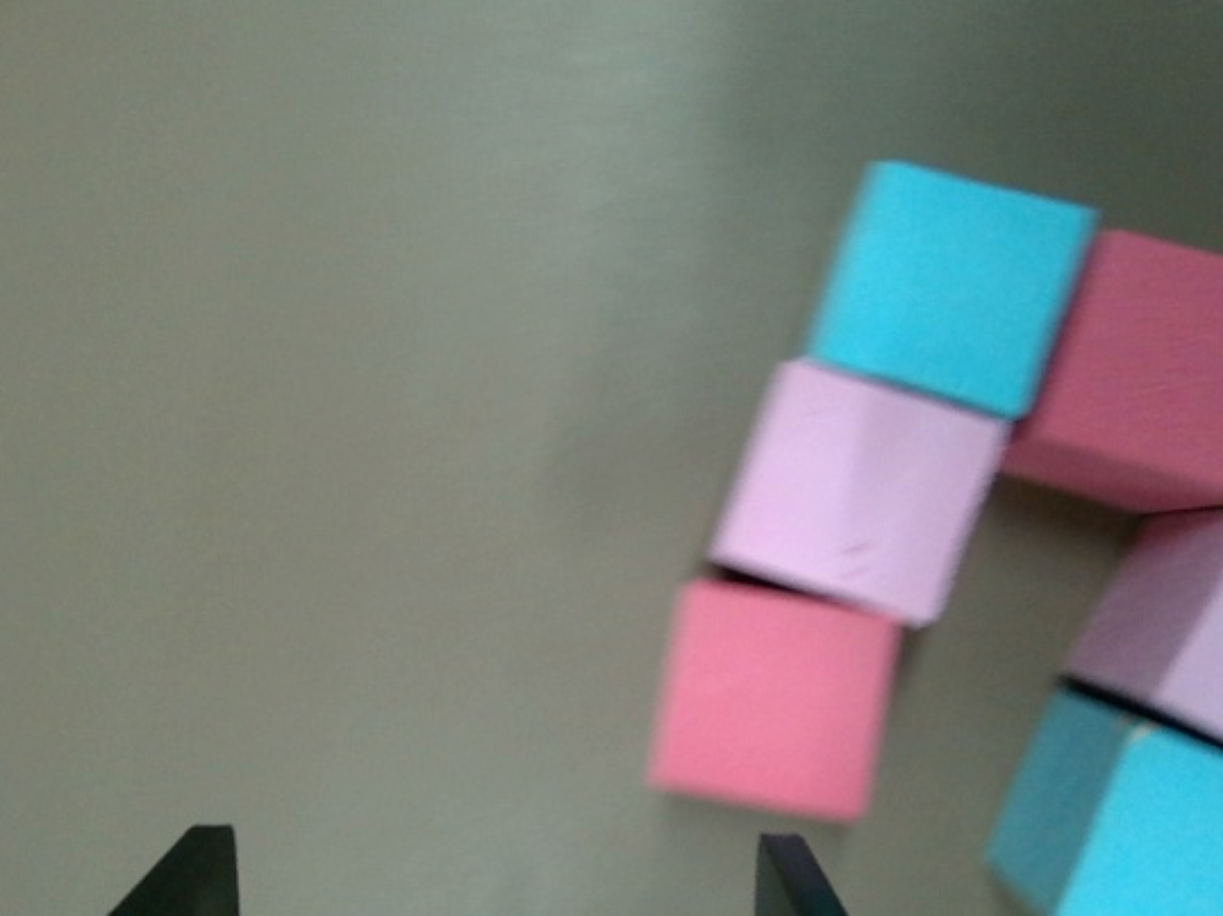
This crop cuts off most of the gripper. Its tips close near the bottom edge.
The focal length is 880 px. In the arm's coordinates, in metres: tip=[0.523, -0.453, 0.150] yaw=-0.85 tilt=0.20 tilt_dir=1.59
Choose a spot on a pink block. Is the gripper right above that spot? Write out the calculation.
Pink block: pixel (778, 678)
Where the gripper would land: (594, 734)
Offset right in the image ~ 0.059 m
Offset up in the image ~ 0.027 m
Image right, in the arm's axes = (cos(yaw), sin(yaw)) = (cos(-0.85), sin(-0.85)) = (0.660, -0.751)
Image up, in the arm's axes = (-sin(yaw), cos(yaw)) = (0.751, 0.660)
Move = offset right * image right + offset up * image up = 0.059 * (0.660, -0.751) + 0.027 * (0.751, 0.660) = (0.059, -0.026) m
Target = tip + move = (0.523, -0.453) + (0.059, -0.026) = (0.582, -0.479) m
Length of the move = sqrt(0.059**2 + (-0.026)**2) = 0.064 m
Lined up (within 0.02 m)? 0.064 >= 0.02, so no
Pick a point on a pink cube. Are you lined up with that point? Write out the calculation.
Pink cube: pixel (862, 480)
Where the gripper would land: (594, 734)
Offset right in the image ~ 0.085 m
Offset up in the image ~ 0.082 m
Image right, in the arm's axes = (cos(yaw), sin(yaw)) = (cos(-0.85), sin(-0.85)) = (0.660, -0.751)
Image up, in the arm's axes = (-sin(yaw), cos(yaw)) = (0.751, 0.660)
Move = offset right * image right + offset up * image up = 0.085 * (0.660, -0.751) + 0.082 * (0.751, 0.660) = (0.118, -0.010) m
Target = tip + move = (0.523, -0.453) + (0.118, -0.010) = (0.641, -0.463) m
Length of the move = sqrt(0.118**2 + (-0.010)**2) = 0.118 m
Lined up (within 0.02 m)? 0.118 >= 0.02, so no
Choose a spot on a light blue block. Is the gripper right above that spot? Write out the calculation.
Light blue block: pixel (953, 276)
Where the gripper would land: (594, 734)
Offset right in the image ~ 0.111 m
Offset up in the image ~ 0.138 m
Image right, in the arm's axes = (cos(yaw), sin(yaw)) = (cos(-0.85), sin(-0.85)) = (0.660, -0.751)
Image up, in the arm's axes = (-sin(yaw), cos(yaw)) = (0.751, 0.660)
Move = offset right * image right + offset up * image up = 0.111 * (0.660, -0.751) + 0.138 * (0.751, 0.660) = (0.177, 0.008) m
Target = tip + move = (0.523, -0.453) + (0.177, 0.008) = (0.700, -0.445) m
Length of the move = sqrt(0.177**2 + 0.008**2) = 0.177 m
Lined up (within 0.02 m)? 0.177 >= 0.02, so no
